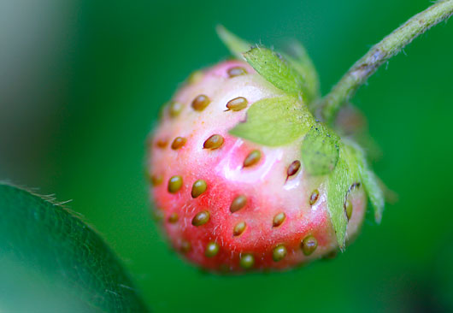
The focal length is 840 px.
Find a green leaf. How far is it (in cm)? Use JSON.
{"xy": [341, 192], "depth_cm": 4.9}
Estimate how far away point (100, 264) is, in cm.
4.8
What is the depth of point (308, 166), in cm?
4.8
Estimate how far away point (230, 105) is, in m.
0.050
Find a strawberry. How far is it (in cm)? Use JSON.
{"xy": [255, 167], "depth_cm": 4.9}
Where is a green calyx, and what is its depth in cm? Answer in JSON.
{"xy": [304, 127], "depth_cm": 5.0}
